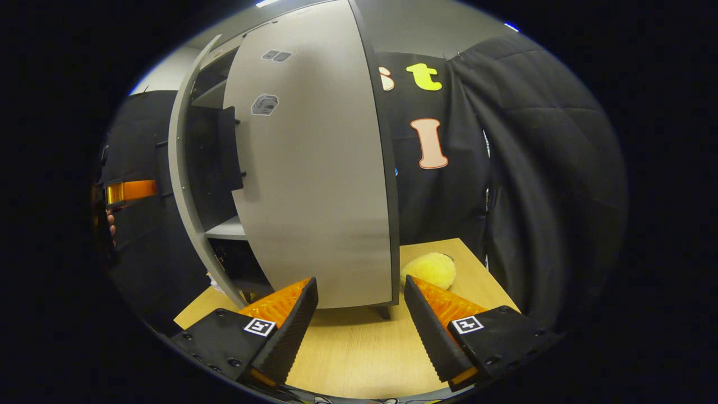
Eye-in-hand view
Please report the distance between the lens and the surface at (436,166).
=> The depth of the surface at (436,166) is 84.4 centimeters.
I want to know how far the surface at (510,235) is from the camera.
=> The range from the camera to the surface at (510,235) is 64.7 centimeters.
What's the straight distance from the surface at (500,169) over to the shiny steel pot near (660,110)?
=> This photo doesn't show any shiny steel pot.
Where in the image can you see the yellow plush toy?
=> (431,269)
